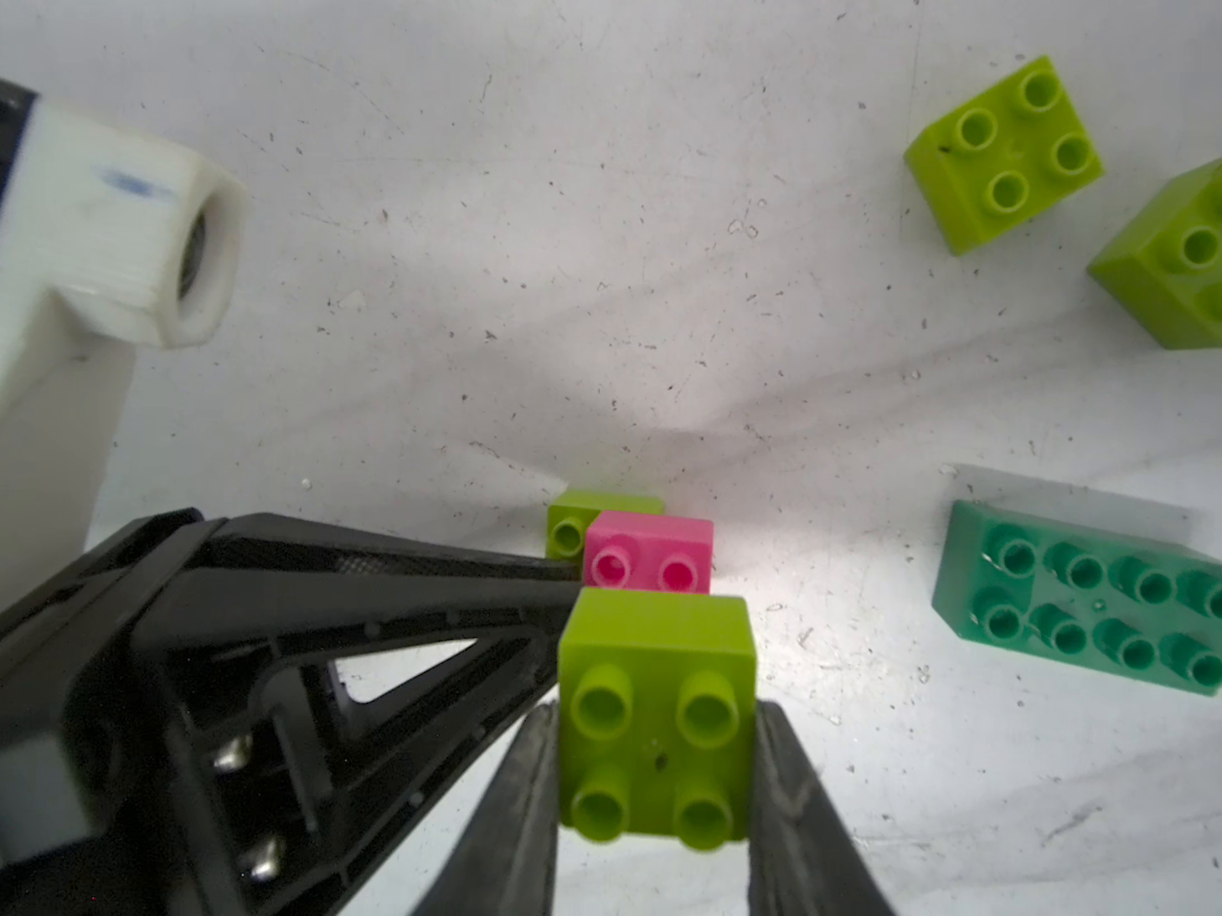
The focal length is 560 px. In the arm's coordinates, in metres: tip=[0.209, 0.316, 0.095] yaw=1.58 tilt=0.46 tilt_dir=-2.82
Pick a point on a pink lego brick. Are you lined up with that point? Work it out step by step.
Pink lego brick: pixel (642, 551)
Where the gripper would land: (665, 733)
Error right in the picture ≈ -0.012 m
Error up in the picture ≈ 0.018 m
Picture right, in the arm's axes = (cos(yaw), sin(yaw)) = (cos(1.58), sin(1.58)) = (-0.009, 1.000)
Picture up, in the arm's axes = (-sin(yaw), cos(yaw)) = (-1.000, -0.009)
Move = error right × picture right + error up × picture up = -0.012 × (-0.009, 1.000) + 0.018 × (-1.000, -0.009) = (-0.018, -0.012) m
Target = tip + move = (0.209, 0.316) + (-0.018, -0.012) = (0.191, 0.304) m
Distance to move = √((-0.018)² + (-0.012)²) = 0.022 m
Lined up (within 0.02 m)? 0.022 ≥ 0.02, so no
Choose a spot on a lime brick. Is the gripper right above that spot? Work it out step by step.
Lime brick: pixel (654, 652)
Where the gripper would land: (665, 733)
Error right in the picture ≈ -0.001 m
Error up in the picture ≈ 0.015 m
Picture right, in the arm's axes = (cos(yaw), sin(yaw)) = (cos(1.58), sin(1.58)) = (-0.009, 1.000)
Picture up, in the arm's axes = (-sin(yaw), cos(yaw)) = (-1.000, -0.009)
Move = error right × picture right + error up × picture up = -0.001 × (-0.009, 1.000) + 0.015 × (-1.000, -0.009) = (-0.015, -0.001) m
Target = tip + move = (0.209, 0.316) + (-0.015, -0.001) = (0.194, 0.315) m
Distance to move = √((-0.015)² + (-0.001)²) = 0.015 m
Lined up (within 0.02 m)? 0.015 < 0.02, so yes
